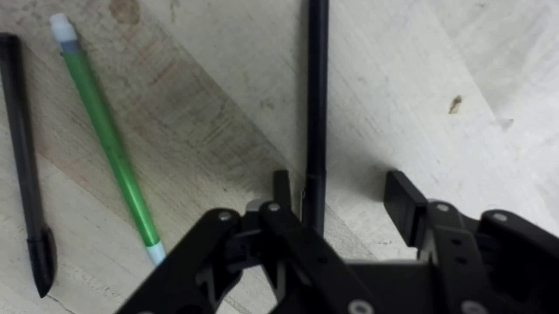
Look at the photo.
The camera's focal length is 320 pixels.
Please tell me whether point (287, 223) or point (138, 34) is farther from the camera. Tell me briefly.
Point (138, 34), by depth.
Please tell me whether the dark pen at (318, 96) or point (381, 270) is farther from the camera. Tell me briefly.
The dark pen at (318, 96), by depth.
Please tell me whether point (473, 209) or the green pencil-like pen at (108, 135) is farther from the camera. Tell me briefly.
Point (473, 209), by depth.
